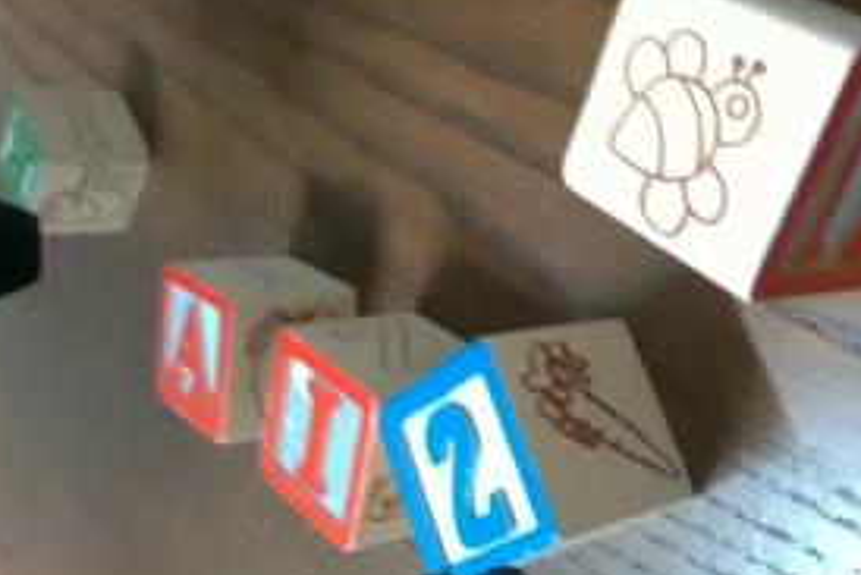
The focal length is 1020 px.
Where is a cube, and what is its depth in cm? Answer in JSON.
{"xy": [230, 300], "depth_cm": 19.3}
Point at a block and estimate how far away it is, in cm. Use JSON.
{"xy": [768, 120], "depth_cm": 10.3}
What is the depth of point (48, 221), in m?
0.278
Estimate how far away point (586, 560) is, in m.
0.167
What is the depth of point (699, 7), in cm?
10.9
